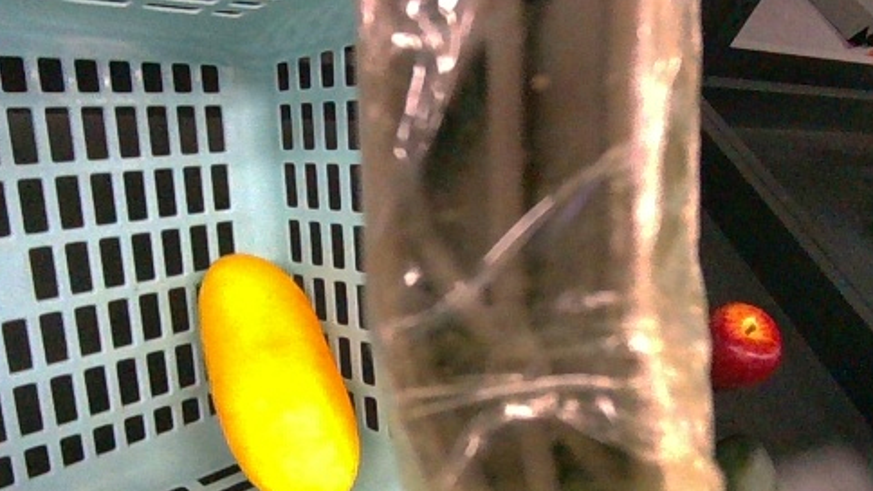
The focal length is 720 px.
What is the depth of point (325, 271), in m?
0.336
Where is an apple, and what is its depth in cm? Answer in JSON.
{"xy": [747, 342], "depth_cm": 67.3}
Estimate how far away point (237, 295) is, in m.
0.325
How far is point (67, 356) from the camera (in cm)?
30.5
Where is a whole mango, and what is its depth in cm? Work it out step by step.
Location: (280, 379)
Edges: (215, 409), (334, 361)
Size in the image = sqrt((334 - 215)^2 + (409 - 361)^2) = 128 px
Real size ≈ 5.5 cm
Distance = focal length * real size / size in the image = 720 * 5.5 / 128 = 30.9 cm
